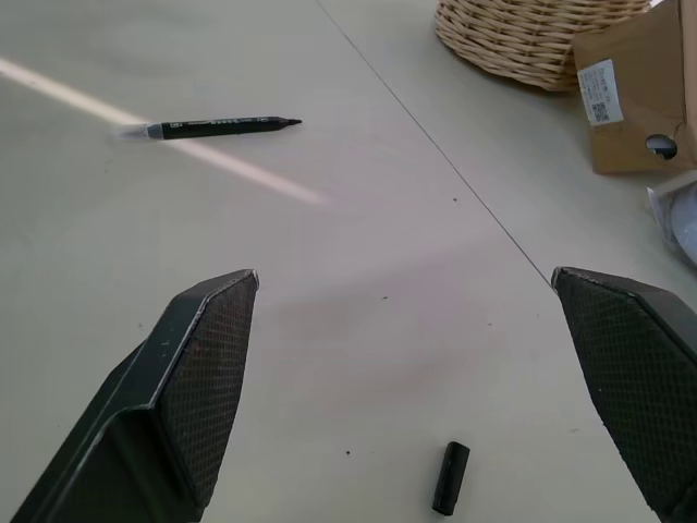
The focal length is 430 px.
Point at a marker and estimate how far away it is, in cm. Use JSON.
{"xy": [231, 125], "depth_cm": 33.1}
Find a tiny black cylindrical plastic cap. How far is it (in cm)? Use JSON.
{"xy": [455, 458], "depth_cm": 21.2}
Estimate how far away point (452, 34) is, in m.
0.440
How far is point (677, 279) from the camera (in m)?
0.332
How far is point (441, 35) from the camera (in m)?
0.459
